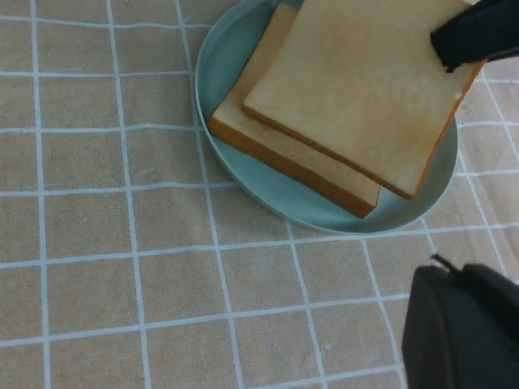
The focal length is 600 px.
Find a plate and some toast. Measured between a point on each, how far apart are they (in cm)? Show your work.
Plate: pixel (284, 195), depth ≈ 36.9 cm
Toast: pixel (366, 107), depth ≈ 35.2 cm
Difference across the image ≈ 7.0 cm
Depth difference = 36.9 - 35.2 = 1.7 cm
Distance = sqrt(difference across the image^2 + depth difference^2) = sqrt(7.0^2 + 1.7^2) = 7.2 cm
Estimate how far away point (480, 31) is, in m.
0.323
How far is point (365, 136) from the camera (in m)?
0.348
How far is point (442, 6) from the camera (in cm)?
35.7
